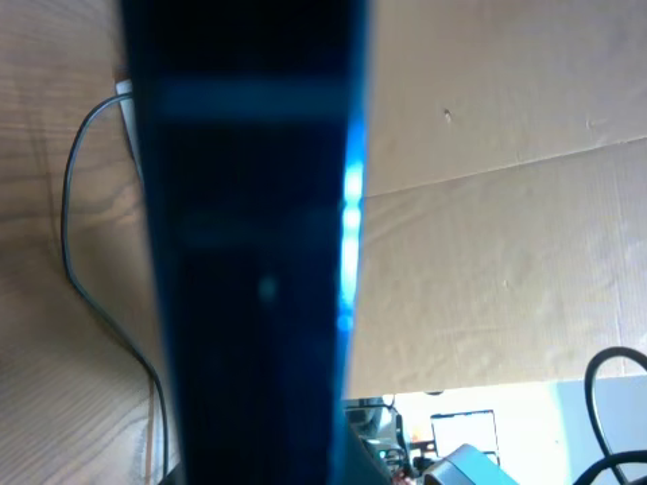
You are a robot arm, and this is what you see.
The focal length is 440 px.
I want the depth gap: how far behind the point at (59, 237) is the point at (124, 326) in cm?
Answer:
5.6 centimeters.
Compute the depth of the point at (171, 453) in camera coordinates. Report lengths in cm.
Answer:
40.8 centimeters.
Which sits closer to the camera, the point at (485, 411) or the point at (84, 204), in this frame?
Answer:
The point at (84, 204).
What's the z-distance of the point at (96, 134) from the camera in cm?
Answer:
38.8 centimeters.
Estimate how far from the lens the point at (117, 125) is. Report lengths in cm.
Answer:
42.5 centimeters.
